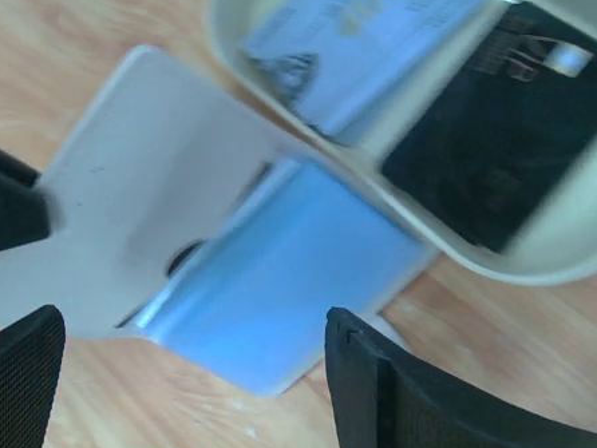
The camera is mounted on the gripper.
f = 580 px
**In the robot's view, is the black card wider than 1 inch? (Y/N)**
Y

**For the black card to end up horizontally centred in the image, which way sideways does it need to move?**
left

